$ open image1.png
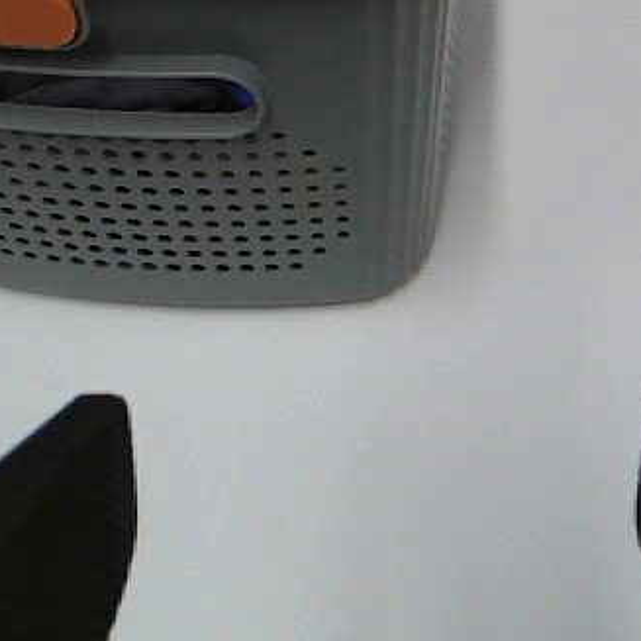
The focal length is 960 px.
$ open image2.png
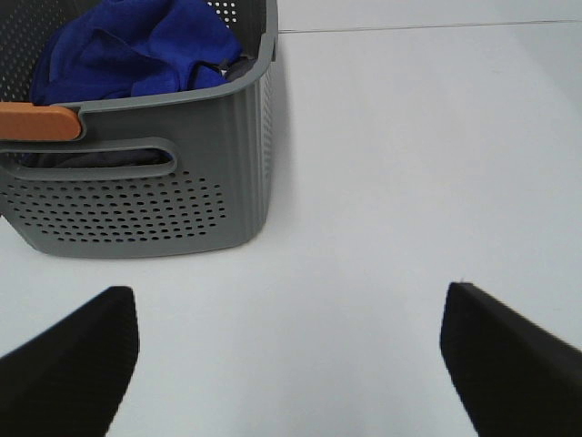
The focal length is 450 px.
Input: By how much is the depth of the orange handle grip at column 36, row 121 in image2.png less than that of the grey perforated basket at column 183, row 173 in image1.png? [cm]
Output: 7.9 centimetres.
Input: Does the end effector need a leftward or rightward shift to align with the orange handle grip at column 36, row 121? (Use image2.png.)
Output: Left.
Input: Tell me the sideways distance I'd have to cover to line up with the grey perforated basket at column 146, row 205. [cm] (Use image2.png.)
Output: Left by 10.9 centimetres.
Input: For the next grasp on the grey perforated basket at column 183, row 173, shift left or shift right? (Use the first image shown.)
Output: Left.
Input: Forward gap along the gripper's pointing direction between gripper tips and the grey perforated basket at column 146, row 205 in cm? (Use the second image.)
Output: 23.0 centimetres.
